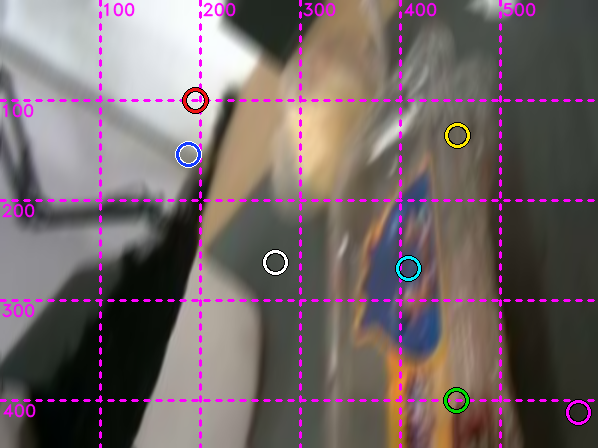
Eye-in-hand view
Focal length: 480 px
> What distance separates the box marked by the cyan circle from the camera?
About 8.5 inches
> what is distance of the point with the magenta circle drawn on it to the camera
About 6.4 inches
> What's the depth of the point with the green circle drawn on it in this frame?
About 6.6 inches
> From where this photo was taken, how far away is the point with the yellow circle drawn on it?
About 8.9 inches
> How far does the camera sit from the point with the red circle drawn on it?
About 38.9 inches
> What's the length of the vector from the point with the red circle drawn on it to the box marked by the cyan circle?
About 32.9 inches
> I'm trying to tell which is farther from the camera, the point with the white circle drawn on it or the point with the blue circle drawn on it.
The point with the blue circle drawn on it
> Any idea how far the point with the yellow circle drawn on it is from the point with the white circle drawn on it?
About 10.0 inches
